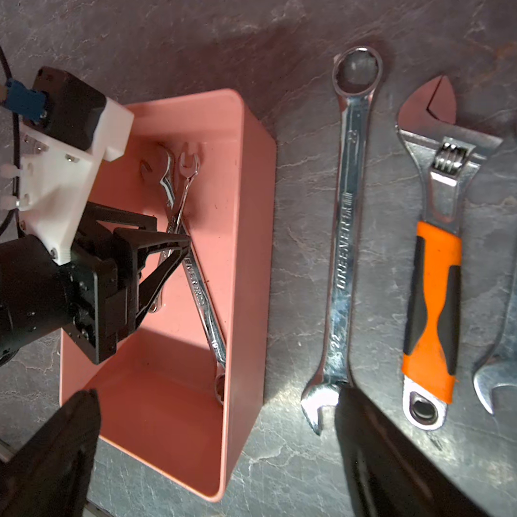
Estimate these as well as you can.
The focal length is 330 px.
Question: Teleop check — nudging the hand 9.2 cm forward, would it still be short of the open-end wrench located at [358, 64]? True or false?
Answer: True.

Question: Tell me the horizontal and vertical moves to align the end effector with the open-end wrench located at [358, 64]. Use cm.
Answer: 10.2 cm right and 8.0 cm up.

